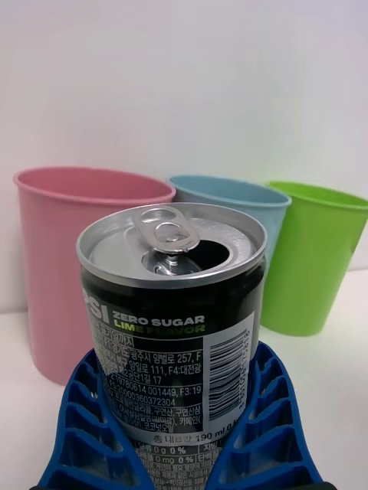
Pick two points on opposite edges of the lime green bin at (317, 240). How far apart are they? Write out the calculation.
Actual span ~ 25.9 cm
Edge pixels: (310, 334), (319, 187)
Apparent span = sqrt((319 - 310)**2 + (334 - 187)**2) = 147 px
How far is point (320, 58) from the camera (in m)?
0.49
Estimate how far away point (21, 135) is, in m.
0.36
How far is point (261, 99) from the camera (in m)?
0.47
